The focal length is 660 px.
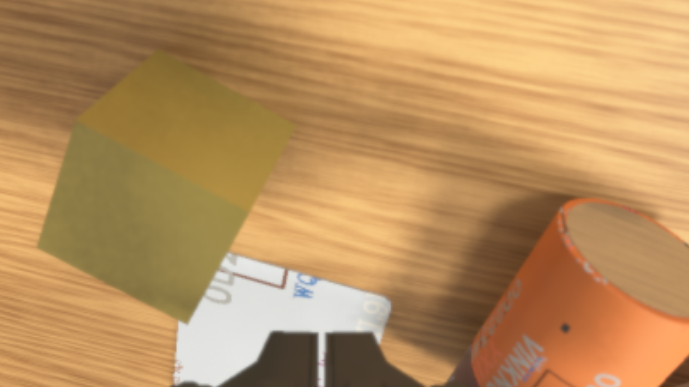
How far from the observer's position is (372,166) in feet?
0.471

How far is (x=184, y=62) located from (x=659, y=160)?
99 mm

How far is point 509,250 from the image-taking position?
0.149 metres

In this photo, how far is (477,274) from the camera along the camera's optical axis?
15.4cm

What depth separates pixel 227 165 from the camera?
12.0cm

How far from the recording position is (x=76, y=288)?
0.600 feet

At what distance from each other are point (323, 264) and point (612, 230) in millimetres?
67

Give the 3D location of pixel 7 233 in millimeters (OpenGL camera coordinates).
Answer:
(-91, -11, -176)

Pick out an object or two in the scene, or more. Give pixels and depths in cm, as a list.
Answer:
- battery (592, 326): 11.6 cm
- block (161, 184): 11.4 cm

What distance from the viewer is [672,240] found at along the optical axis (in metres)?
0.132

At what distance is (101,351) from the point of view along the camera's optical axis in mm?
196

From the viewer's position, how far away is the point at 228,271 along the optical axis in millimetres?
167

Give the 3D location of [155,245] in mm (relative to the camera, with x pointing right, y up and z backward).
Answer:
(-35, -10, -122)

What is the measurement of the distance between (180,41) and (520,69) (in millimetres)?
69
